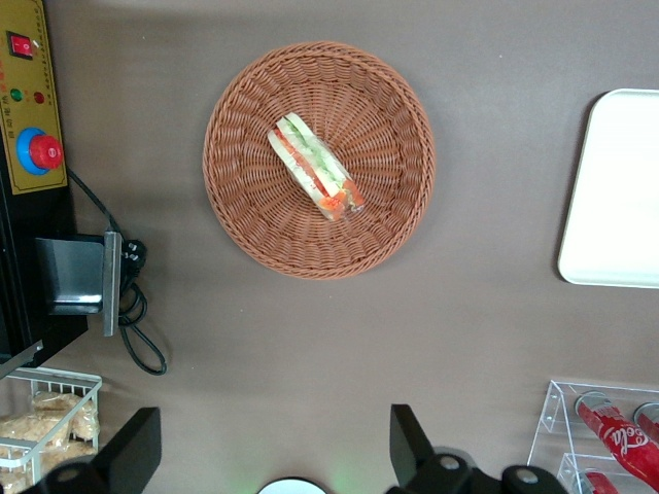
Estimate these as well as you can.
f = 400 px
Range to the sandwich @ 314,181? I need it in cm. Estimated at 44.8 centimeters.
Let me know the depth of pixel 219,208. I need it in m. About 0.525 meters from the camera.
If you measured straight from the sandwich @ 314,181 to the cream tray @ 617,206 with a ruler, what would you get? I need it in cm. About 42.3 centimeters.
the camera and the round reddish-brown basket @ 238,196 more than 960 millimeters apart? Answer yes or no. No.
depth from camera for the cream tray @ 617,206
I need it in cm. It's about 54.5 centimeters away.
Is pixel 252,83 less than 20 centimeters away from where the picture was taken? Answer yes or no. No.
